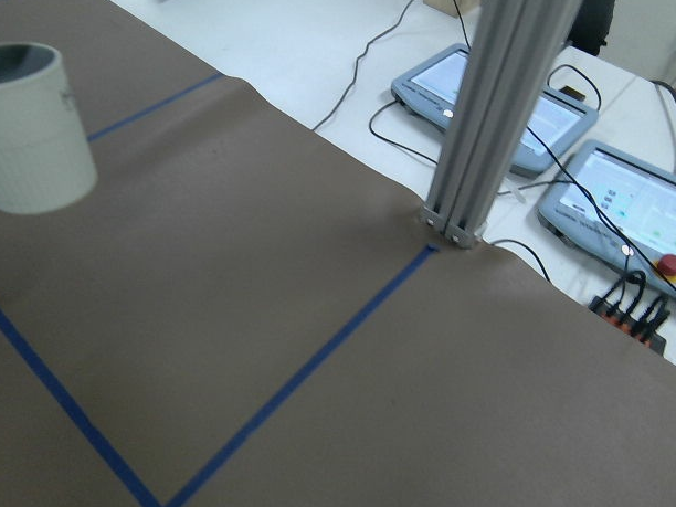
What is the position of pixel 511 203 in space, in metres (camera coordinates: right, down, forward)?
(0.255, -0.073, 0.748)

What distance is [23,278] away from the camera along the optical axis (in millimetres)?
489

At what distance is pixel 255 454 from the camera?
0.404m

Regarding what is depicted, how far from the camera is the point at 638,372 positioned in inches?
18.62

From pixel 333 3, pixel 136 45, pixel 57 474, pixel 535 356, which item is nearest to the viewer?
pixel 57 474

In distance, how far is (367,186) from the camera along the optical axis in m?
0.601

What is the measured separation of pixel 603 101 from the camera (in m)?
0.933

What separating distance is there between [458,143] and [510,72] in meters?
0.087

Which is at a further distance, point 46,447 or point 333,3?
point 333,3

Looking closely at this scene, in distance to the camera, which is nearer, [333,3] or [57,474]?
[57,474]

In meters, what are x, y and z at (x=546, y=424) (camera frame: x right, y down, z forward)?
(0.178, 0.146, 0.436)

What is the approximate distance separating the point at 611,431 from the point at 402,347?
190 millimetres

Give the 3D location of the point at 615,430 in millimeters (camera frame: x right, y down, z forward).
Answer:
(238, 152, 437)

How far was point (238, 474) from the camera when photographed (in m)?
0.394

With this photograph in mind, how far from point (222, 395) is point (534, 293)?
0.321 meters

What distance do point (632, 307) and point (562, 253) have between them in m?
0.133

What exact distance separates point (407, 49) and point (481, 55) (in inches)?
25.37

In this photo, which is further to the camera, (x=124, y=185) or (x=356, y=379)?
(x=124, y=185)

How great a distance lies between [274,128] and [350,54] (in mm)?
404

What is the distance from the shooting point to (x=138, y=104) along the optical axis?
2.188ft

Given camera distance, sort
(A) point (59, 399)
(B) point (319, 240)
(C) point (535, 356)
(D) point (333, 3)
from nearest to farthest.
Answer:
(A) point (59, 399), (C) point (535, 356), (B) point (319, 240), (D) point (333, 3)

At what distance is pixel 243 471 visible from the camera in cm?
39.5

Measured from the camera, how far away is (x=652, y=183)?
757 millimetres
